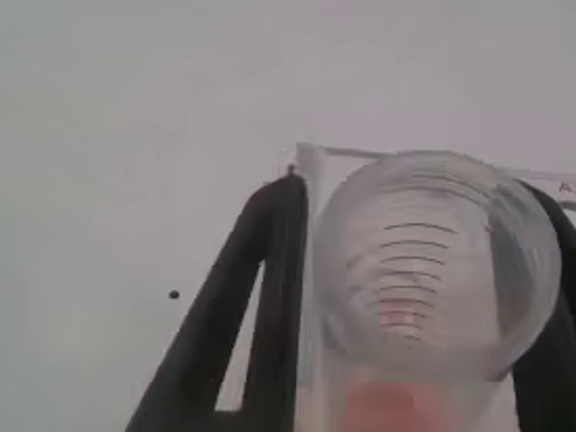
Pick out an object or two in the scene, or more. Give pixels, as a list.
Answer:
- red tube (414, 299)

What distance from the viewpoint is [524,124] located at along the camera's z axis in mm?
242

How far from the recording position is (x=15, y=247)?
21.2 centimetres

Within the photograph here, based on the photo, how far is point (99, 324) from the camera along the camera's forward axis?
19.9 cm

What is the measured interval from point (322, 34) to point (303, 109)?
0.130 ft

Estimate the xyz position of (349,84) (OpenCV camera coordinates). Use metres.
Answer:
(0.023, -0.048, 0.251)

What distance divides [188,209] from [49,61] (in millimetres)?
85

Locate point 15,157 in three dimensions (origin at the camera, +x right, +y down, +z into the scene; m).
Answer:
(-0.089, -0.019, 0.231)

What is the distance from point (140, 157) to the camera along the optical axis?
232mm

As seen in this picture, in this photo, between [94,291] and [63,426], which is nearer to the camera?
[63,426]

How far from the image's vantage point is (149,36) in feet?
0.862

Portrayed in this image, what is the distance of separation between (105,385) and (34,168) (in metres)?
0.081

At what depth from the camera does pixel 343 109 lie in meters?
0.244

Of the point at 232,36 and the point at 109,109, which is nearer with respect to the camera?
the point at 109,109

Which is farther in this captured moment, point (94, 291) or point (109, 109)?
point (109, 109)

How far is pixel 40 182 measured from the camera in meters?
0.226

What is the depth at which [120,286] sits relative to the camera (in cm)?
20.5

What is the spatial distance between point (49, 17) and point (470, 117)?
0.538 ft
